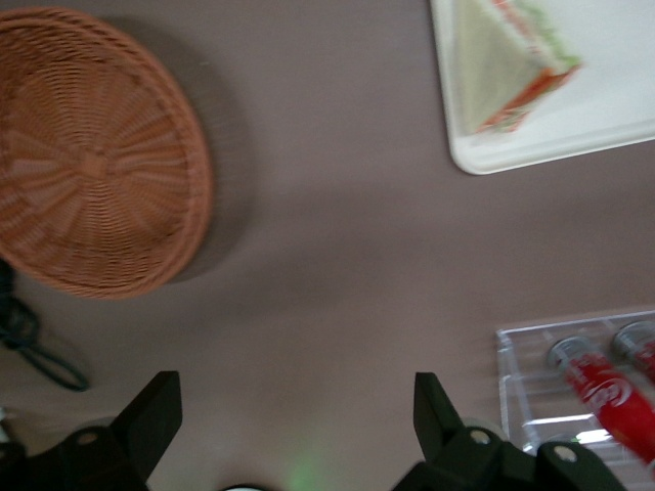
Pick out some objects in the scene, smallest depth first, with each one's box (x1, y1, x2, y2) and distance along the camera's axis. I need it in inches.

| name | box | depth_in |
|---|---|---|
| sandwich | [455, 0, 580, 133] | 11.9 |
| red soda can | [548, 337, 655, 466] | 14.6 |
| white tray | [432, 0, 655, 174] | 15.3 |
| brown wicker basket | [0, 8, 213, 299] | 17.8 |
| clear plastic tray | [497, 311, 655, 491] | 20.3 |

